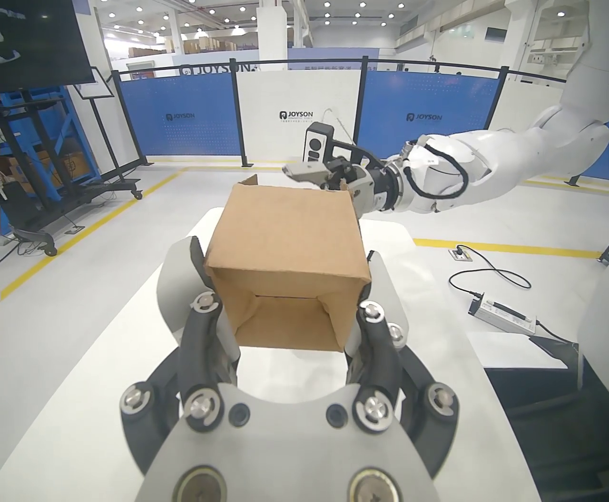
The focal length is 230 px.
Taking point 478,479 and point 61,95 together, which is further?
point 61,95

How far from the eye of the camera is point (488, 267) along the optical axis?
141.8 cm

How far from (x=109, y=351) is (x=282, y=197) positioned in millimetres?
372

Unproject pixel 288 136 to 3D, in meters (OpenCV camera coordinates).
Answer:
(-0.033, -1.477, 2.793)

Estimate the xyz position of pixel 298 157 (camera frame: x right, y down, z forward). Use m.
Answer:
(0.089, -1.275, 2.952)

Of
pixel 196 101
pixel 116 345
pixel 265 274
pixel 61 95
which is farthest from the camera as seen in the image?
pixel 196 101

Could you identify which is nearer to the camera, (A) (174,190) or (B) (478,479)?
(B) (478,479)

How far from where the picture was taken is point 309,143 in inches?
12.89

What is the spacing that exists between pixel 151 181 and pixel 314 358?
10.063 ft

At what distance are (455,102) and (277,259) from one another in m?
3.330

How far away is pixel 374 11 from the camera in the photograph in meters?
4.152

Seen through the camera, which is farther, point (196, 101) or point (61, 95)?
point (196, 101)

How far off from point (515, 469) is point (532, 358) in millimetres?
529

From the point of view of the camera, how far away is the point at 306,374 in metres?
0.313

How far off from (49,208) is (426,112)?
3.780 m

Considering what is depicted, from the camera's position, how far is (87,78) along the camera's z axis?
1.741 metres

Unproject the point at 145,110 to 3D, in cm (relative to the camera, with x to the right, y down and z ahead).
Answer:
(-185.7, -184.5, 277.5)

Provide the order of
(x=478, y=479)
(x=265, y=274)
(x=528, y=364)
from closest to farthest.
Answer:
(x=265, y=274) < (x=478, y=479) < (x=528, y=364)

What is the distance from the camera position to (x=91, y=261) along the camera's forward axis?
57.90 inches

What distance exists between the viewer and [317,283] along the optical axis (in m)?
0.106

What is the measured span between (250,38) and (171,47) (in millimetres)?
1365

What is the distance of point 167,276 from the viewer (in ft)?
0.305

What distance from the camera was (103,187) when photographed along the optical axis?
2.084 meters
